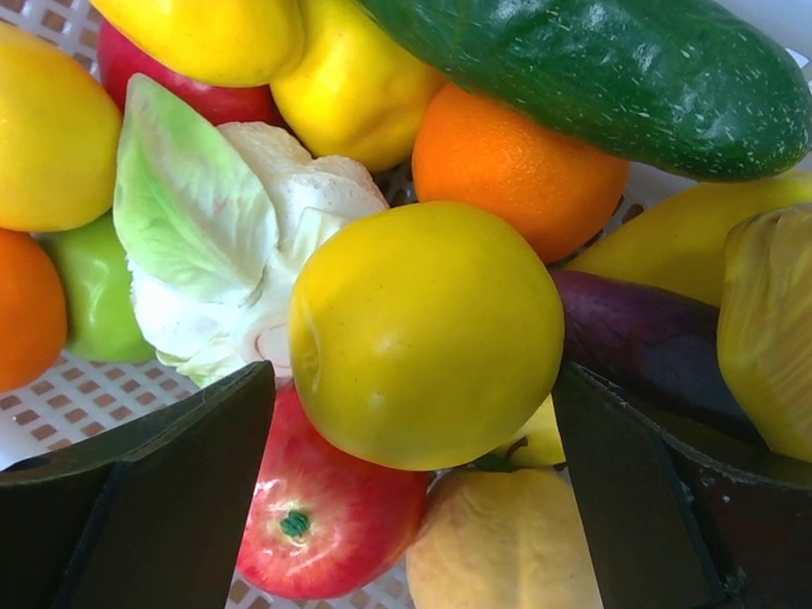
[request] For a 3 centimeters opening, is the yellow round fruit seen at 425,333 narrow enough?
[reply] no
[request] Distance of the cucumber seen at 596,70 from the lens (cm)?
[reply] 10.9 centimeters
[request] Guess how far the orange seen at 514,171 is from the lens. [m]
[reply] 0.149 meters
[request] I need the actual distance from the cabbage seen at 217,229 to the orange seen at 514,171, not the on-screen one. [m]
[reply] 0.091 meters
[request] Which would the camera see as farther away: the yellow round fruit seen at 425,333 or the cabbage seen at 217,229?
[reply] the cabbage
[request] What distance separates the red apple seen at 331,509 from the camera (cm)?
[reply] 15.3 centimeters
